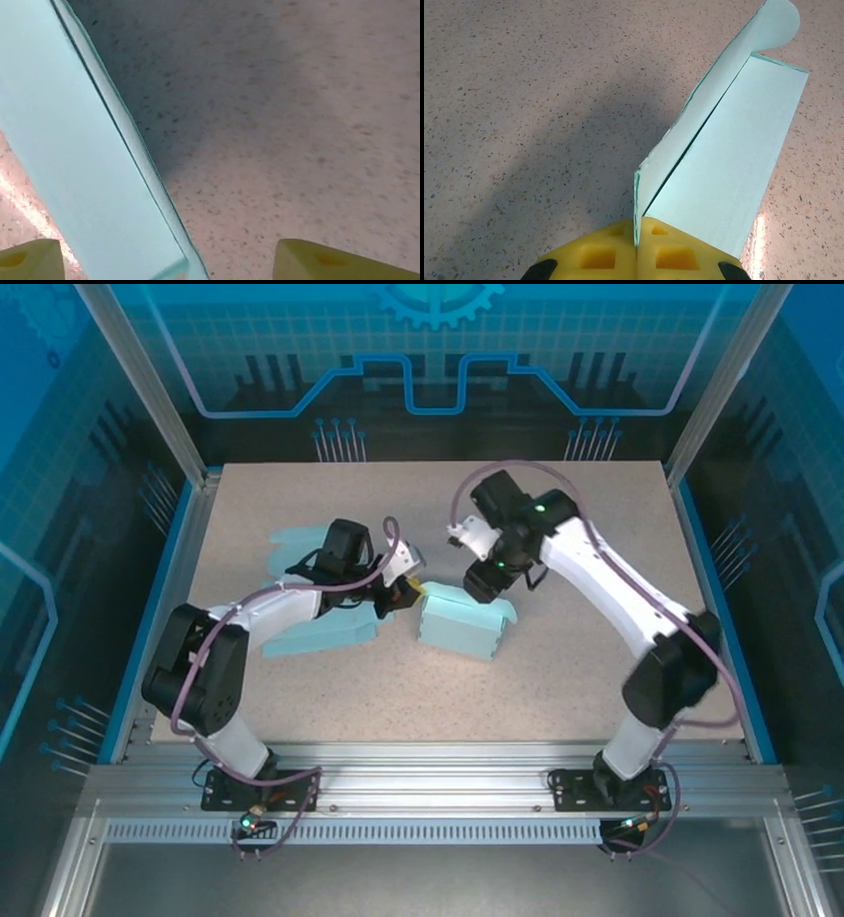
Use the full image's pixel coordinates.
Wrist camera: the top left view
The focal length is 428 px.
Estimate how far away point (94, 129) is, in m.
0.167
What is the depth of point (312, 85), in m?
0.274
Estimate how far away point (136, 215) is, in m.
0.173
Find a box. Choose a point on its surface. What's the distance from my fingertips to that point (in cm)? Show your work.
Where the fingertips would meet: pixel (167, 259), depth ≈ 9.3 cm
Box: pixel (51, 130), depth ≈ 16.4 cm
Ahead = object depth − fingertip depth = 16.4 − 9.3 = 7.1 cm
Right of the fingertips ≈ -4.4 cm
Down from the fingertips ≈ -2.4 cm
Distance = √(ahead² + right² + down²) = √(7.1² + (-4.4)² + (-2.4)²) = 8.7 cm
